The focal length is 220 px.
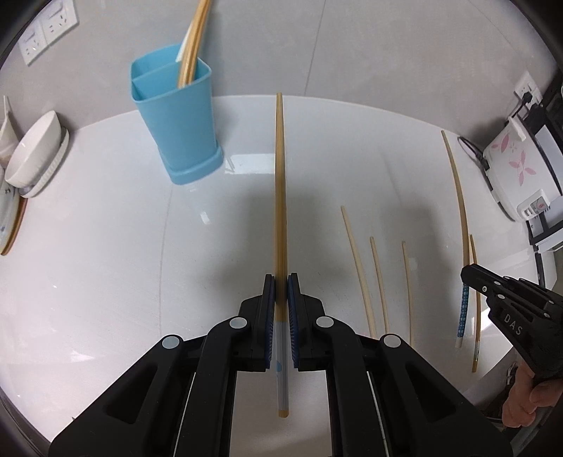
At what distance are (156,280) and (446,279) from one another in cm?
36.3

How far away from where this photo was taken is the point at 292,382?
0.569ft

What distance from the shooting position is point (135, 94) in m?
0.156

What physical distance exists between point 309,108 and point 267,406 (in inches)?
16.16

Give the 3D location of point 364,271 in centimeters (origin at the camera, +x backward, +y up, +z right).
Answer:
(-22.4, -4.4, 9.2)

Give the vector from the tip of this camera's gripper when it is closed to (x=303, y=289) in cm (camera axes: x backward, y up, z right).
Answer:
(-7.9, -2.4, 2.3)

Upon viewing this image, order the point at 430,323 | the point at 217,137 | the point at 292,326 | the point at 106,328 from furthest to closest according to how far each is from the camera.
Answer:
1. the point at 217,137
2. the point at 430,323
3. the point at 106,328
4. the point at 292,326

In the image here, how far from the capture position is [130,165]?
9.76 inches

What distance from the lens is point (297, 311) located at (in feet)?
0.276

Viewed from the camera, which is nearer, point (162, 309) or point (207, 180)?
point (162, 309)

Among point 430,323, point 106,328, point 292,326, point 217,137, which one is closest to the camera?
point 292,326

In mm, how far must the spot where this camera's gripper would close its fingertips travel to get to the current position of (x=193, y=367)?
77

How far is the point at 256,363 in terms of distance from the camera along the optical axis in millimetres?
64

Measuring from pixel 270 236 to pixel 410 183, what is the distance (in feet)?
0.750

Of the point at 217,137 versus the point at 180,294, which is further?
the point at 217,137

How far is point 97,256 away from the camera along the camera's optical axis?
0.197 m

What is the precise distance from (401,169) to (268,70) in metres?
0.261

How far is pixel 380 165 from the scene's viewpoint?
0.941 ft

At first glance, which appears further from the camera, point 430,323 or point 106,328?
point 430,323

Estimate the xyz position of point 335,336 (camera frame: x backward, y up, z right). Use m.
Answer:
(-0.068, -0.037, 0.019)

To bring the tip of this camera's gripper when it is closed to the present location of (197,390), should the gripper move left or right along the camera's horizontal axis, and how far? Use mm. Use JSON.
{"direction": "left", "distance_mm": 22}

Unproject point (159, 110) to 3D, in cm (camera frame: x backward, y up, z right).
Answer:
(-14.1, 10.2, -10.1)

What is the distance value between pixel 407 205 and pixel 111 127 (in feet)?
1.694

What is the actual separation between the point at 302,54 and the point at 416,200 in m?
0.279

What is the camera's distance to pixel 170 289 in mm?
196

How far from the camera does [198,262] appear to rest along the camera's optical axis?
0.691ft

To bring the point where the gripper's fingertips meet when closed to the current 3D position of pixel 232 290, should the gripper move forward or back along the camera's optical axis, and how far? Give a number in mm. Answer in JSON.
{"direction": "forward", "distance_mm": 73}
